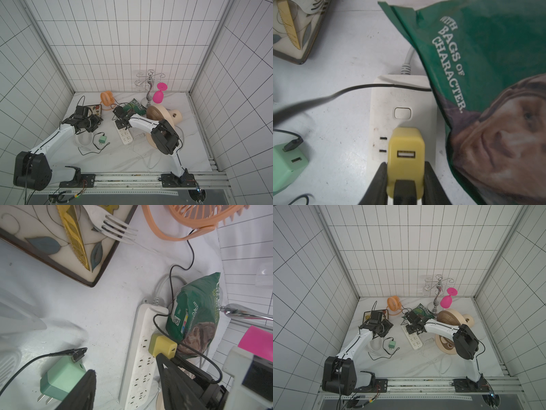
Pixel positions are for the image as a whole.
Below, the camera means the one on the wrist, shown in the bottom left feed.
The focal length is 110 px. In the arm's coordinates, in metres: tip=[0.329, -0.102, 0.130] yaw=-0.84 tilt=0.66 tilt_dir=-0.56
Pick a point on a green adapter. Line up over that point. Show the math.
Green adapter: at (62, 375)
Going straight down, the gripper lands at: (80, 323)
Offset right in the picture ≈ -0.037 m
Offset up in the picture ≈ -0.054 m
Picture right, in the arm's axes = (cos(yaw), sin(yaw)) = (cos(-0.84), sin(-0.84)) = (0.667, -0.745)
Picture up, in the arm's axes = (-sin(yaw), cos(yaw)) = (0.745, 0.667)
Move = offset right × picture right + offset up × picture up = -0.037 × (0.667, -0.745) + (-0.054) × (0.745, 0.667) = (-0.065, -0.008) m
Target = tip + move = (0.329, -0.102) + (-0.065, -0.008) = (0.264, -0.110) m
Length of the move = √((-0.065)² + (-0.008)²) = 0.065 m
Lined up already (within 0.02 m)? 0.065 ≥ 0.02, so no
